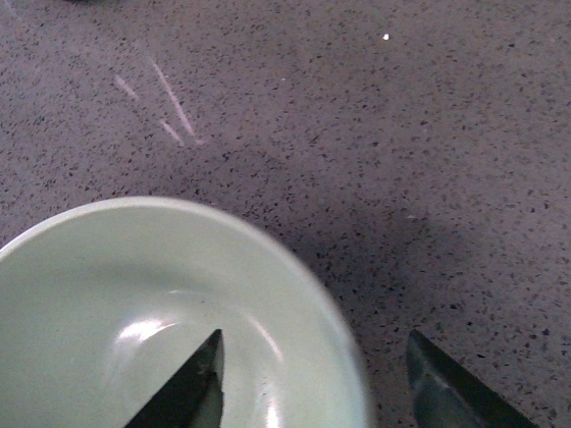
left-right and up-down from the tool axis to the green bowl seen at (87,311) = 8.1cm to the left, 3.0cm down.
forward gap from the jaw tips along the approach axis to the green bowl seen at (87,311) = 4.9cm.
